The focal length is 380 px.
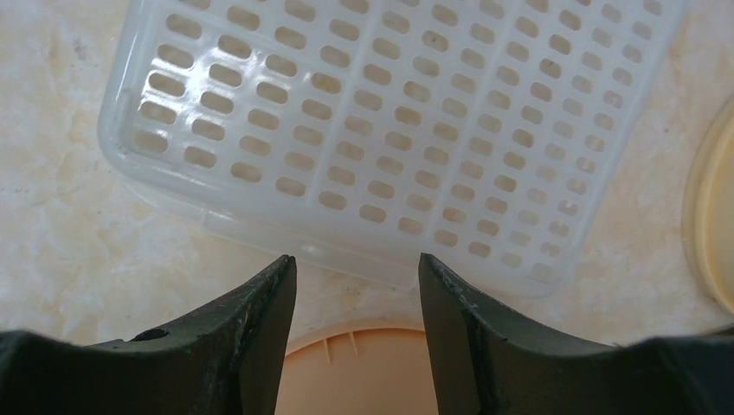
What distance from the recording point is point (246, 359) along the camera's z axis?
8.4 centimetres

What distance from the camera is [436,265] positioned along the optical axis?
12.3 cm

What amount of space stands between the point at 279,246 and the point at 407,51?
0.142m

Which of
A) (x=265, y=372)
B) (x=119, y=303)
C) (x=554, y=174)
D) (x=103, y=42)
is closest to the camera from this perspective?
(x=265, y=372)

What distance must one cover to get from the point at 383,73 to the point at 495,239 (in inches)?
5.31

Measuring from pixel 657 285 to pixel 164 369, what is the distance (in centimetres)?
37.0

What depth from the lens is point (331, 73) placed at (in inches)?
8.39

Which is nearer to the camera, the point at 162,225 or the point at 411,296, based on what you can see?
the point at 162,225

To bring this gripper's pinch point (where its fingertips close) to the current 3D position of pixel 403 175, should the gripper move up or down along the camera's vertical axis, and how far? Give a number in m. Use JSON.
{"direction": "up", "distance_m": 0.042}

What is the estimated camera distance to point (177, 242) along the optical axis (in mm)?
225

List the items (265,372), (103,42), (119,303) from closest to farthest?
1. (265,372)
2. (103,42)
3. (119,303)

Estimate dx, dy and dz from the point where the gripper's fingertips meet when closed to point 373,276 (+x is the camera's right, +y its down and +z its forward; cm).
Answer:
(0.8, 2.4, 10.5)

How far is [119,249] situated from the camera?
0.220 meters

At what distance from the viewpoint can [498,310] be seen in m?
0.090

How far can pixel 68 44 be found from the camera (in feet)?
0.641

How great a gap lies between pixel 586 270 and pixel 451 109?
0.169 meters

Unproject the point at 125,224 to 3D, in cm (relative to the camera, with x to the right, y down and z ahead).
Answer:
(-14.2, 0.8, 21.8)

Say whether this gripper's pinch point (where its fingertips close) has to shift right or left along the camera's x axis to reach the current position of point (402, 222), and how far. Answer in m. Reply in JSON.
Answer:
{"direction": "right", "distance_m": 0.026}

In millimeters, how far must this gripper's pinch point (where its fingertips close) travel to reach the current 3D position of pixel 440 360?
53

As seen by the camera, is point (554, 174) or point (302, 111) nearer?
point (302, 111)

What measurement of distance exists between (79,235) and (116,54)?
0.105 meters

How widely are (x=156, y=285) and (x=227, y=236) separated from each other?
0.053 metres

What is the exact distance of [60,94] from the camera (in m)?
0.199

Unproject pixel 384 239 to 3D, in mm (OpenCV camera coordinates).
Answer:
(11, 19, 243)

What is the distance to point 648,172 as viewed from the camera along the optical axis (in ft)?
0.921

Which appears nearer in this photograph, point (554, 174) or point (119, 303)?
point (119, 303)

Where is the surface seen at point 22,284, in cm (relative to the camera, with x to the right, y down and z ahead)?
(-19.9, 4.3, 21.3)
